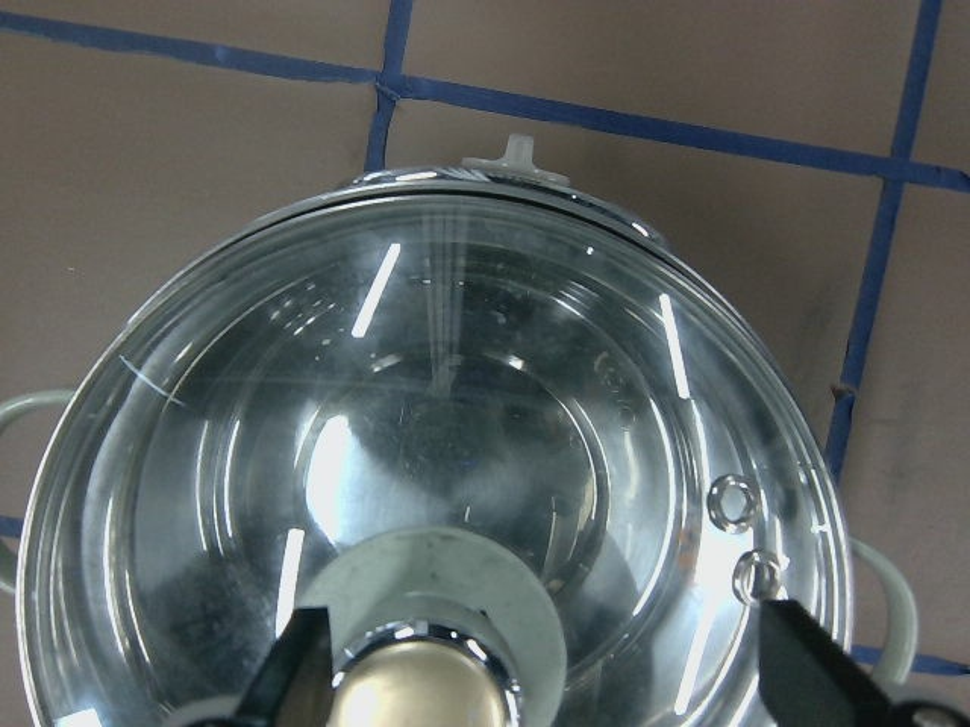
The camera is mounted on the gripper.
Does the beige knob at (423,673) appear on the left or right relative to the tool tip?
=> Hmm, left.
